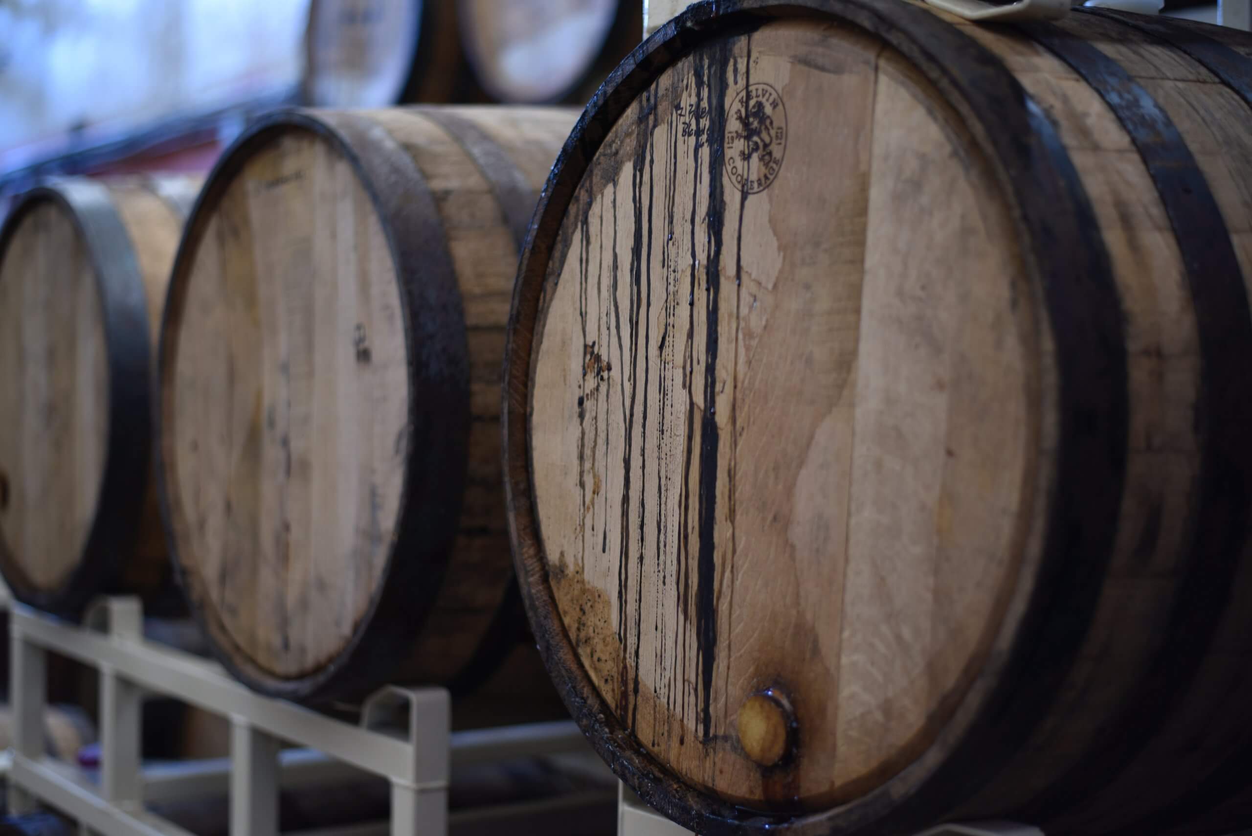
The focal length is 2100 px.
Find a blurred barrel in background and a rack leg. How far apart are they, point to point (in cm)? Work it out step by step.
Blurred barrel in background: pixel (349, 398), depth ~ 188.0 cm
Rack leg: pixel (25, 710), depth ~ 276.9 cm
Offset in the image plane ~ 67.8 cm
Depth offset = 276.9 - 188.0 = 88.9 cm
Total distance = sqrt(offset in the image plane**2 + depth offset**2) = sqrt(67.8**2 + 88.9**2) = 111.8 cm
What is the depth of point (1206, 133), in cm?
128.6
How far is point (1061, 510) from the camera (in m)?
1.149
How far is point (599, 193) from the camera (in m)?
1.500
